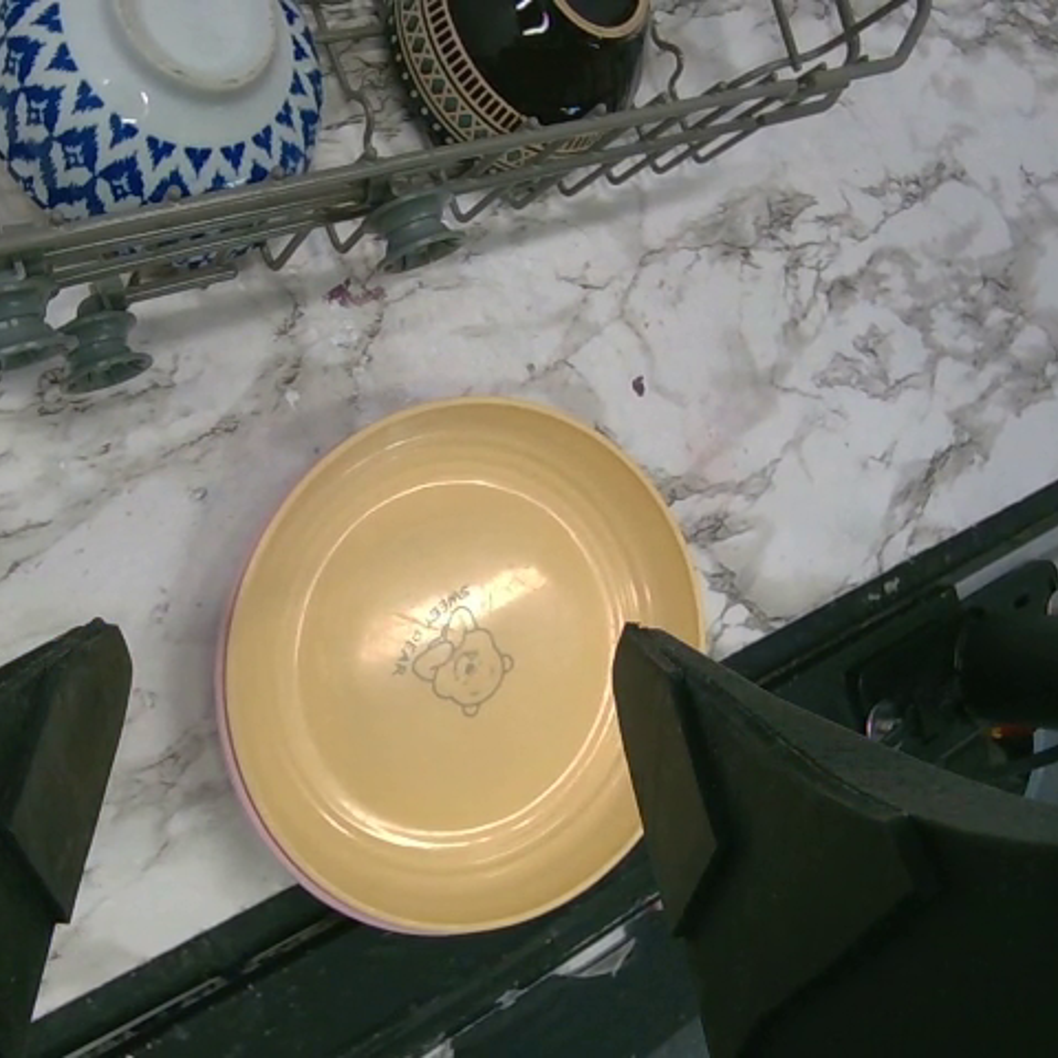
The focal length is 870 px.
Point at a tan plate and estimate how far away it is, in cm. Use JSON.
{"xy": [441, 589], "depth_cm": 34.0}
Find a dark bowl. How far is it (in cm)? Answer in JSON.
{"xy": [486, 65], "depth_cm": 31.8}
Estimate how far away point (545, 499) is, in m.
0.356
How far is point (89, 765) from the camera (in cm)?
13.4
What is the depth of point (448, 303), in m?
0.364
